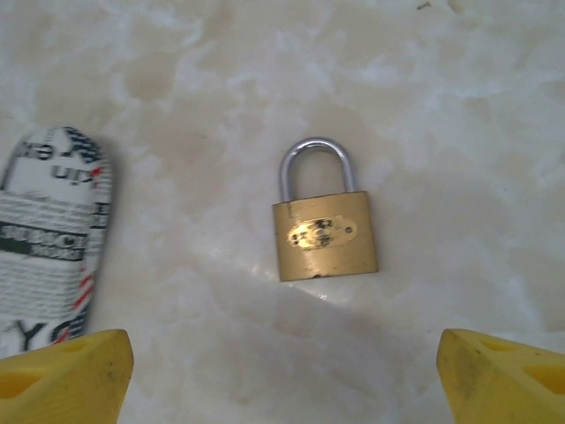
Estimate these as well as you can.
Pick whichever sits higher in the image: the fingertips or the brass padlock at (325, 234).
the brass padlock at (325, 234)
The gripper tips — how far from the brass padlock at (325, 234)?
7.8 cm
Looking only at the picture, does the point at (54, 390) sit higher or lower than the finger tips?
lower
